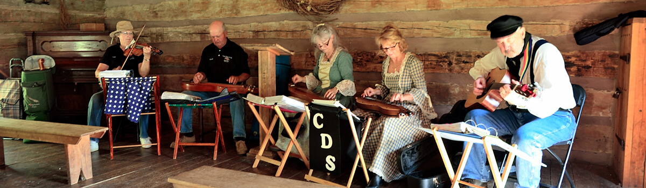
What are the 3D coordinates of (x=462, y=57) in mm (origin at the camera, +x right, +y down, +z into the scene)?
(1286, -340, 4191)

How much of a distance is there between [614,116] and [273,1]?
11.5ft

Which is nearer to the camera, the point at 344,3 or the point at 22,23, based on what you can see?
the point at 344,3

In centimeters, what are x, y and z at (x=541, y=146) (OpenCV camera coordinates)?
(143, 35, 297)

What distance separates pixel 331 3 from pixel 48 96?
3.56 m

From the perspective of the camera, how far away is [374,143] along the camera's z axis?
3674mm

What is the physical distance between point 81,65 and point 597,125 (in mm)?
5757

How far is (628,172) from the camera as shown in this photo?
3.38m

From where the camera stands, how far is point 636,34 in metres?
3.25

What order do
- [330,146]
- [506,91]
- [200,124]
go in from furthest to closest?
1. [200,124]
2. [330,146]
3. [506,91]

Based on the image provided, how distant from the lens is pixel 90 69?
5770 millimetres

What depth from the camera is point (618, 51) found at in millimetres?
3680

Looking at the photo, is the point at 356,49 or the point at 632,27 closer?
the point at 632,27

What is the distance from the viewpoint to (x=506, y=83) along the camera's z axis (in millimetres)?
3133

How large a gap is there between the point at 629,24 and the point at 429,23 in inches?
62.5

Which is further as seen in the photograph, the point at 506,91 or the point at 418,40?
the point at 418,40

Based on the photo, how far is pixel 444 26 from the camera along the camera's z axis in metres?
4.25

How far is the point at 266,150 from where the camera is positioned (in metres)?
4.42

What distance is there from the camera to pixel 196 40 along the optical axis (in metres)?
5.73

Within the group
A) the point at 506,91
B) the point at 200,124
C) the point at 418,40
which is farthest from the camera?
the point at 200,124

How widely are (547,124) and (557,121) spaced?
10 centimetres

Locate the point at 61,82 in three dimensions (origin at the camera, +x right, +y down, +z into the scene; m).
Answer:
(-3.33, -0.15, 5.79)

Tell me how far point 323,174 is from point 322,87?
0.90m
